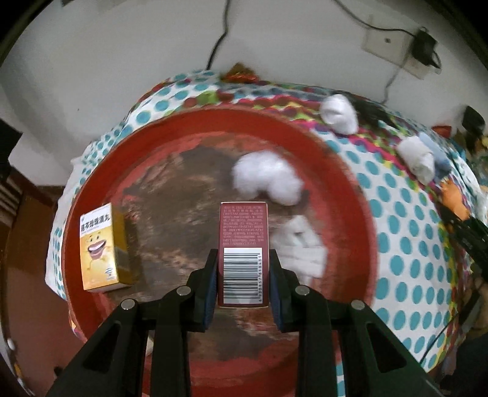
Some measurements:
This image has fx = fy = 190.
Q: If I push the white cloth at x=338, y=113 from its left side, will it move away from the centre or toward the centre of the photo?
A: Away from the centre
Q: Moving the red tray at x=166, y=175 which way, left or right, would make it less off-centre in the picture?
A: Right
